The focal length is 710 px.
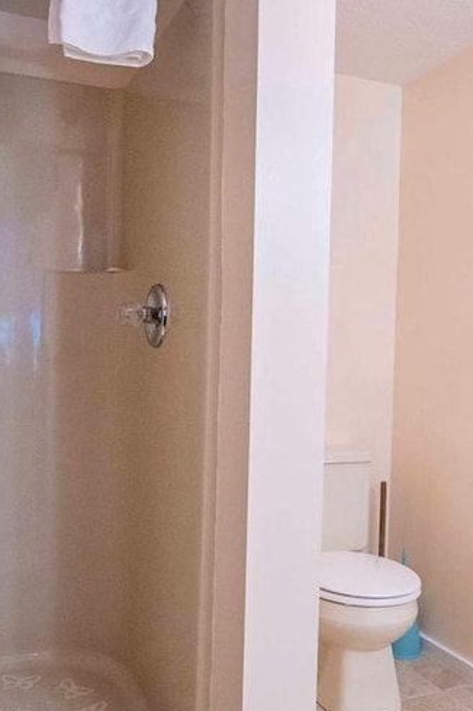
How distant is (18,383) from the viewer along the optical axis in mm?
2537

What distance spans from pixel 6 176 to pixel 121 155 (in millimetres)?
419

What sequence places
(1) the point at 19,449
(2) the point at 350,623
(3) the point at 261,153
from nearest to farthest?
(3) the point at 261,153 → (2) the point at 350,623 → (1) the point at 19,449

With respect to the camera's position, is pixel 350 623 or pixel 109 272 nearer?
pixel 350 623

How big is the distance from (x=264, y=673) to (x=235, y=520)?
13.7 inches

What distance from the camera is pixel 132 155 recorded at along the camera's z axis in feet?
8.23

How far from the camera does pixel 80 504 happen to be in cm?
262

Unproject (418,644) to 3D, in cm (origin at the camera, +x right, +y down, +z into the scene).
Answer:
(71, 113, 274)

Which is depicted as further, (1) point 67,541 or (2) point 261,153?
(1) point 67,541

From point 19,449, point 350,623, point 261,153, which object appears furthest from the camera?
point 19,449

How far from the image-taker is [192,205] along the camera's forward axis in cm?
191

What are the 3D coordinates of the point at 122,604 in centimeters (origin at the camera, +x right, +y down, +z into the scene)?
(-41, 90, 251)

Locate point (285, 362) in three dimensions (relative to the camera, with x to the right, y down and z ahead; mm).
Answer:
(107, 17, 1579)

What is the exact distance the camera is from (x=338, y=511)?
275 cm

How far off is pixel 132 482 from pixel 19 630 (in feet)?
2.28

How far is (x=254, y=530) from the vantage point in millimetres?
1557

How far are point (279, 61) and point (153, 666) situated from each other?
5.74ft

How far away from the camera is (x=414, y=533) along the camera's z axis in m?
2.87

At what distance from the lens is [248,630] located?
155 cm

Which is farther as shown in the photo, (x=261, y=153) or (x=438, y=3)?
(x=438, y=3)

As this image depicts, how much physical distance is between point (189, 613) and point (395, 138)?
212 centimetres

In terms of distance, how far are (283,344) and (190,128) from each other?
73 centimetres

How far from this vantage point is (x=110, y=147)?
2647mm
